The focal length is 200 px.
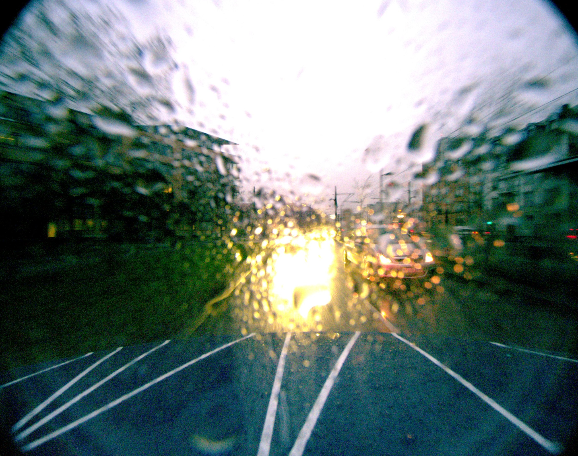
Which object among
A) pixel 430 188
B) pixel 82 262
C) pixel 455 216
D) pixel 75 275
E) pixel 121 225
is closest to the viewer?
pixel 75 275

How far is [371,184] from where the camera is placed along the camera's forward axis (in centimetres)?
1785

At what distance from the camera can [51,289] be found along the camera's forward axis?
5004mm

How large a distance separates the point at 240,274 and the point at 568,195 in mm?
8111

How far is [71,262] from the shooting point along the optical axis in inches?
363

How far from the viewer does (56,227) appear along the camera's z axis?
28520 mm

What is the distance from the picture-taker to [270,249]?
15405 millimetres

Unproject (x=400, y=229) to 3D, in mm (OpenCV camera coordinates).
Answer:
(22919, -128, 42234)

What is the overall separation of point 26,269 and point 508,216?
182 ft

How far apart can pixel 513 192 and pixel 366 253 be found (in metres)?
44.9

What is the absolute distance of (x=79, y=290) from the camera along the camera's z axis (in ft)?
16.8

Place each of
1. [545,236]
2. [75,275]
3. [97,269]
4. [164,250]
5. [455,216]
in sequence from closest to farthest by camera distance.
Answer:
[545,236] < [75,275] < [97,269] < [164,250] < [455,216]

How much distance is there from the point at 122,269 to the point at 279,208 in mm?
38324

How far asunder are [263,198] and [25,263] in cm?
3725

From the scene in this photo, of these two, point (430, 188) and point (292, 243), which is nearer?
point (292, 243)

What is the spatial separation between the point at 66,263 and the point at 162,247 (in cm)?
783

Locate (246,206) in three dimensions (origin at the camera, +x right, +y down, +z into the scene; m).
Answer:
(-6.66, -3.61, 30.63)

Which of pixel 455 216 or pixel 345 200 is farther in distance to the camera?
pixel 455 216

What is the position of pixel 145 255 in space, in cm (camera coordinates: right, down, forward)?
(-832, 149, 1170)

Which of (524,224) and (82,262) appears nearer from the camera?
(82,262)

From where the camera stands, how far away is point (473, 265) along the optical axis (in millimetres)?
6379

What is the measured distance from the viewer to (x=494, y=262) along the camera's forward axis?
5.27 metres

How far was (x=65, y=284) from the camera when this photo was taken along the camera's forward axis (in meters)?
5.44
